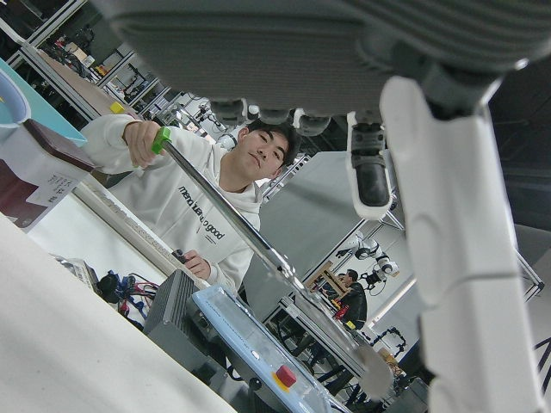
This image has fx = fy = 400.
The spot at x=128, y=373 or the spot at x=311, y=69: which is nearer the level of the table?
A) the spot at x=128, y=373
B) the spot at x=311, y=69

A) the spot at x=128, y=373

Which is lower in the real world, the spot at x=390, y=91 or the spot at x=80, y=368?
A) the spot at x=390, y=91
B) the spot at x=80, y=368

B) the spot at x=80, y=368

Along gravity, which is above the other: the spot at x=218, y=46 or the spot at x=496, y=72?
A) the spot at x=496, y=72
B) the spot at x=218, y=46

A) the spot at x=496, y=72

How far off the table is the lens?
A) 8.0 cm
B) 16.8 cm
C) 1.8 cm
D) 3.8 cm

B) 16.8 cm

